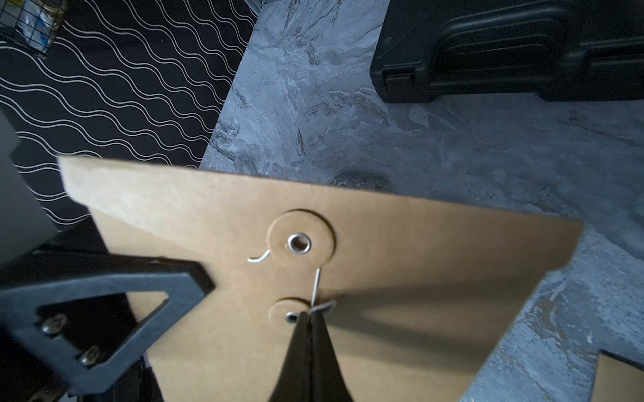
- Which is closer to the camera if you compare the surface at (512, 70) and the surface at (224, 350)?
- the surface at (224, 350)
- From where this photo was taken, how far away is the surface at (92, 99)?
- 44.3 cm
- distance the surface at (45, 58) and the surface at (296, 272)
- 59.4 cm
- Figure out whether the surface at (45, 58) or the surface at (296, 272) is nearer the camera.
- the surface at (296, 272)
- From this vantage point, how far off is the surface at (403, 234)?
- 7.8 cm
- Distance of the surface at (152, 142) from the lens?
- 53.9 cm
